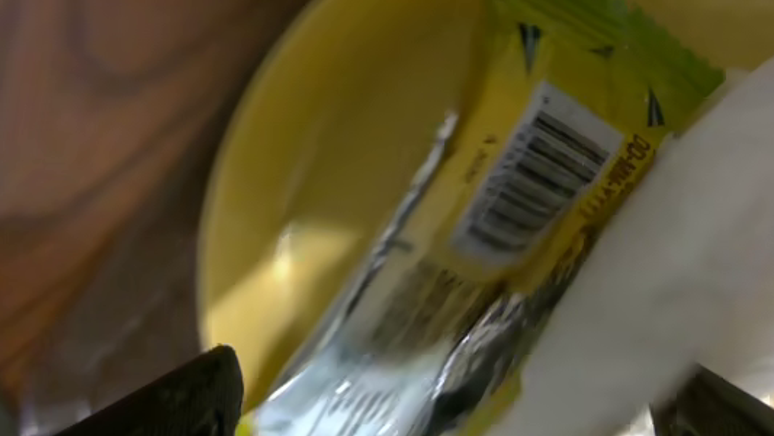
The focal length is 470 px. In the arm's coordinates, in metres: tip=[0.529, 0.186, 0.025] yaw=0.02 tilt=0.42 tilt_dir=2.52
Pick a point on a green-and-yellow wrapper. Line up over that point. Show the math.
Green-and-yellow wrapper: at (481, 236)
Where the gripper would land: (439, 391)
Gap right in the image ≈ 0.007 m
Gap up in the image ≈ 0.033 m
Image right, in the arm's axes = (cos(yaw), sin(yaw)) = (cos(0.02), sin(0.02)) = (1.000, 0.020)
Image up, in the arm's axes = (-sin(yaw), cos(yaw)) = (-0.020, 1.000)
Move = gap right · image right + gap up · image up = 0.007 · (1.000, 0.020) + 0.033 · (-0.020, 1.000) = (0.006, 0.033) m
Goal = tip + move = (0.529, 0.186) + (0.006, 0.033) = (0.535, 0.219) m
Distance to move = √(0.006² + 0.033²) = 0.034 m
Lined up before the move (within 0.02 m)? 0.034 ≥ 0.02, so no
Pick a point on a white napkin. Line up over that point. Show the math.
White napkin: at (750, 236)
Where the gripper would land: (439, 391)
Gap right in the image ≈ 0.053 m
Gap up in the image ≈ 0.035 m
Image right, in the arm's axes = (cos(yaw), sin(yaw)) = (cos(0.02), sin(0.02)) = (1.000, 0.020)
Image up, in the arm's axes = (-sin(yaw), cos(yaw)) = (-0.020, 1.000)
Move = gap right · image right + gap up · image up = 0.053 · (1.000, 0.020) + 0.035 · (-0.020, 1.000) = (0.052, 0.036) m
Goal = tip + move = (0.529, 0.186) + (0.052, 0.036) = (0.581, 0.222) m
Distance to move = √(0.052² + 0.036²) = 0.063 m
Lined up before the move (within 0.02 m)? 0.063 ≥ 0.02, so no
